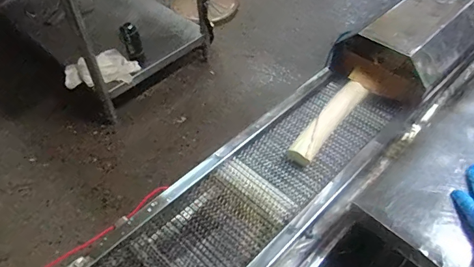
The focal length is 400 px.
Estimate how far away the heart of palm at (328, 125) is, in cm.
78.2
